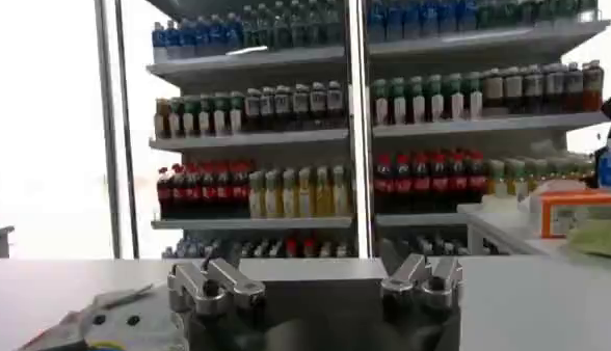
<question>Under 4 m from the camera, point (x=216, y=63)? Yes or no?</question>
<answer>yes</answer>
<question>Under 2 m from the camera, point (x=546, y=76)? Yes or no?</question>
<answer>yes</answer>
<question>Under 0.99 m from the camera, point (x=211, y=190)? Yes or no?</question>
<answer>no</answer>
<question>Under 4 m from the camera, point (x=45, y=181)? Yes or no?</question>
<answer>yes</answer>
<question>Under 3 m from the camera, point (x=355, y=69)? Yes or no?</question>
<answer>yes</answer>
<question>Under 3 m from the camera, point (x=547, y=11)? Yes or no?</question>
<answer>yes</answer>
